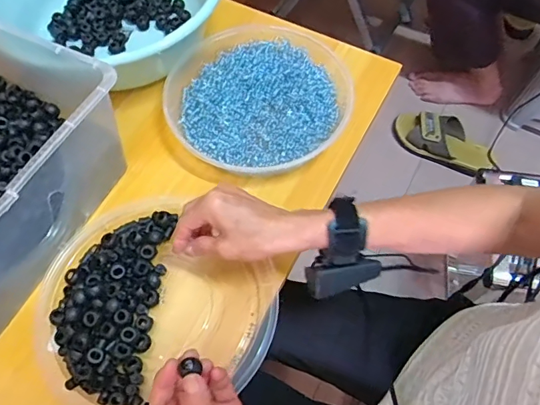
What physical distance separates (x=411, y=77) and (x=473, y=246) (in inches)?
36.97

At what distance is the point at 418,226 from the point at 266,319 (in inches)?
7.00

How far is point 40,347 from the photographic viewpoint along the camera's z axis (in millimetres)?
447

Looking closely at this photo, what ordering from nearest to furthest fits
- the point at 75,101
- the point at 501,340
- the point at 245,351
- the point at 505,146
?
the point at 501,340
the point at 245,351
the point at 75,101
the point at 505,146

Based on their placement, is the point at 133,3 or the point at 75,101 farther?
the point at 133,3

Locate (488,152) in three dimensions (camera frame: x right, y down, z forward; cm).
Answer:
(53.0, -12.1, 107.4)

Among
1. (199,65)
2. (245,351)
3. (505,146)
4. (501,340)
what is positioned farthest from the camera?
(505,146)

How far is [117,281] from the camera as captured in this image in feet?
1.500

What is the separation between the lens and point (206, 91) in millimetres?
576

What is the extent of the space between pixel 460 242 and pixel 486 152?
2.585ft

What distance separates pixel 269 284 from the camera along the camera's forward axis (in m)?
0.469

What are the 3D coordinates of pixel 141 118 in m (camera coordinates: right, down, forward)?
(-0.169, -0.110, 0.603)

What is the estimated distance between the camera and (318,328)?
534 mm

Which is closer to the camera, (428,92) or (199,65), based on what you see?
(199,65)

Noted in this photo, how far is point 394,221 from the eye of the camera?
39.8 centimetres

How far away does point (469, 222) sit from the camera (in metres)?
0.381

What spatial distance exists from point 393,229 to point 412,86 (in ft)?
3.026

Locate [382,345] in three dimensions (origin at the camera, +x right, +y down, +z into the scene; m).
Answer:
(0.132, 0.167, 0.519)

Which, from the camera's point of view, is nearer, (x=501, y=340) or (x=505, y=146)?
(x=501, y=340)

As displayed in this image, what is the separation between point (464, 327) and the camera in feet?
1.472

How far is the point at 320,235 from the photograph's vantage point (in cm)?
39.6

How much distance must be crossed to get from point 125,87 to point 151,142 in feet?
0.258

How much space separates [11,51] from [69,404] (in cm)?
36.7
